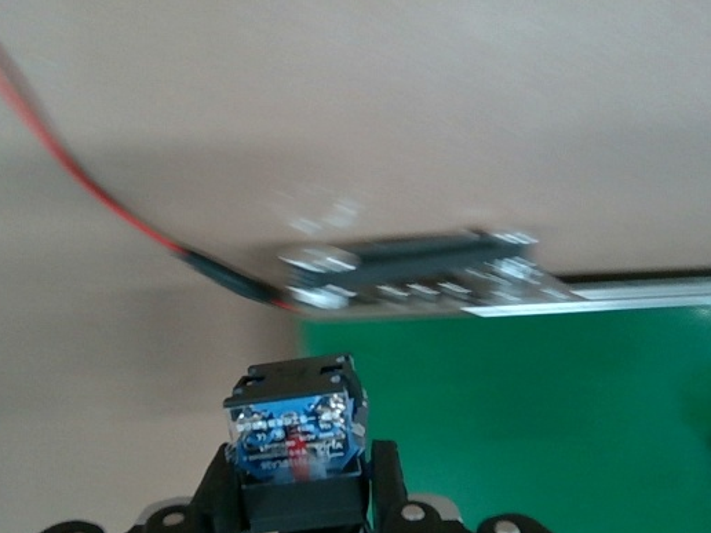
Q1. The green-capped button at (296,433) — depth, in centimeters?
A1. Roughly 13.6cm from the viewpoint.

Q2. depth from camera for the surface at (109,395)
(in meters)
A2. Its depth is about 0.317m.

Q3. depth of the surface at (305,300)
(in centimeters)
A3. 24.3cm.

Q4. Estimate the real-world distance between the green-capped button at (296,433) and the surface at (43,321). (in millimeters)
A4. Just about 231mm.

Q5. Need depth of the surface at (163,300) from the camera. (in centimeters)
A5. Close to 30.2cm.

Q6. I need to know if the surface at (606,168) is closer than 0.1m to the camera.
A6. No

